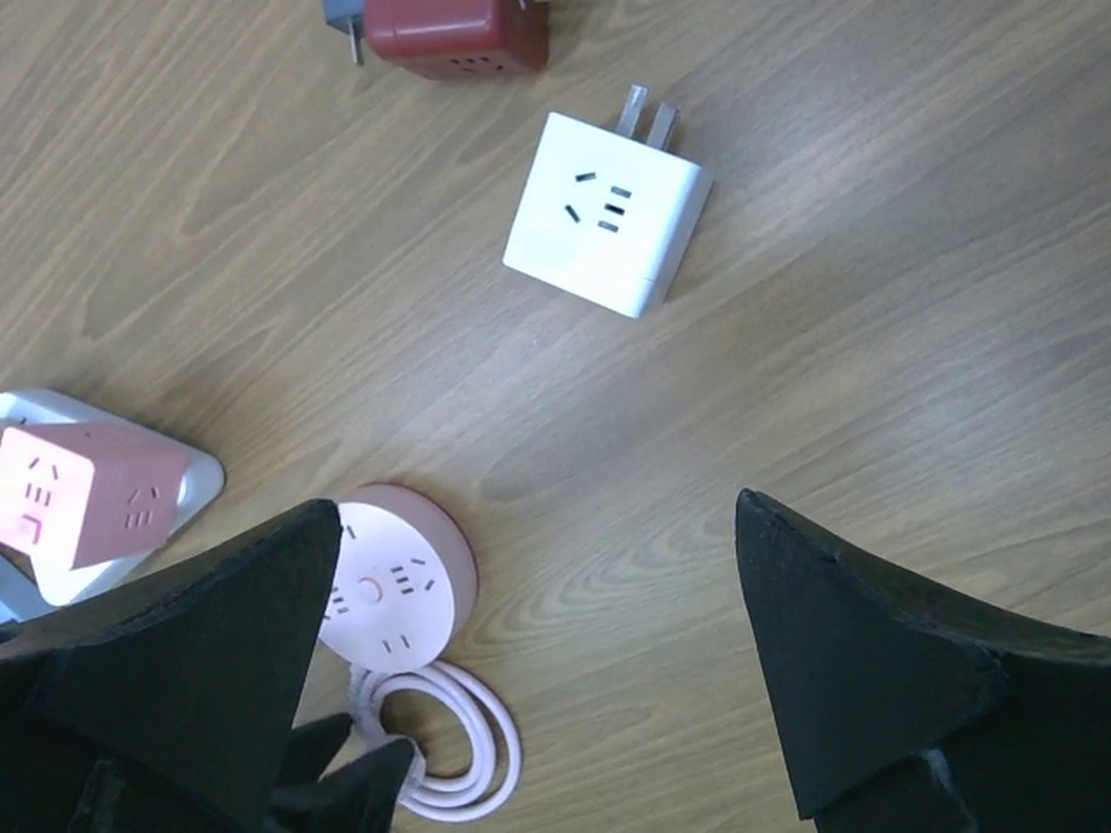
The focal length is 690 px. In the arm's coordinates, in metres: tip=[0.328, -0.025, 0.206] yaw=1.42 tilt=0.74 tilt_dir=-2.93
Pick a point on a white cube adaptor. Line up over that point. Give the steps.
White cube adaptor: pixel (610, 212)
Where the gripper would land: (670, 388)
Error right in the picture ≈ -0.011 m
Error up in the picture ≈ 0.074 m
Picture right, in the arm's axes = (cos(yaw), sin(yaw)) = (cos(1.42), sin(1.42)) = (0.150, 0.989)
Picture up, in the arm's axes = (-sin(yaw), cos(yaw)) = (-0.989, 0.150)
Move = error right × picture right + error up × picture up = -0.011 × (0.150, 0.989) + 0.074 × (-0.989, 0.150) = (-0.075, 0.000) m
Target = tip + move = (0.328, -0.025) + (-0.075, 0.000) = (0.253, -0.025) m
Length of the move = √((-0.075)² + 0.000²) = 0.075 m
Already lined up (within 0.02 m)? 0.075 ≥ 0.02, so no
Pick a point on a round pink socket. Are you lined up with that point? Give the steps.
Round pink socket: pixel (389, 582)
Where the gripper would land: (670, 388)
Error right in the picture ≈ -0.140 m
Error up in the picture ≈ -0.102 m
Picture right, in the arm's axes = (cos(yaw), sin(yaw)) = (cos(1.42), sin(1.42)) = (0.150, 0.989)
Picture up, in the arm's axes = (-sin(yaw), cos(yaw)) = (-0.989, 0.150)
Move = error right × picture right + error up × picture up = -0.140 × (0.150, 0.989) + (-0.102) × (-0.989, 0.150) = (0.080, -0.154) m
Target = tip + move = (0.328, -0.025) + (0.080, -0.154) = (0.408, -0.179) m
Length of the move = √(0.080² + (-0.154)²) = 0.174 m
Lined up (within 0.02 m)? 0.174 ≥ 0.02, so no
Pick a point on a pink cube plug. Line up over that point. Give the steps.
Pink cube plug: pixel (78, 495)
Where the gripper would land: (670, 388)
Error right in the picture ≈ -0.267 m
Error up in the picture ≈ -0.046 m
Picture right, in the arm's axes = (cos(yaw), sin(yaw)) = (cos(1.42), sin(1.42)) = (0.150, 0.989)
Picture up, in the arm's axes = (-sin(yaw), cos(yaw)) = (-0.989, 0.150)
Move = error right × picture right + error up × picture up = -0.267 × (0.150, 0.989) + (-0.046) × (-0.989, 0.150) = (0.005, -0.271) m
Target = tip + move = (0.328, -0.025) + (0.005, -0.271) = (0.333, -0.296) m
Length of the move = √(0.005² + (-0.271)²) = 0.271 m
Already lined up (within 0.02 m)? 0.271 ≥ 0.02, so no
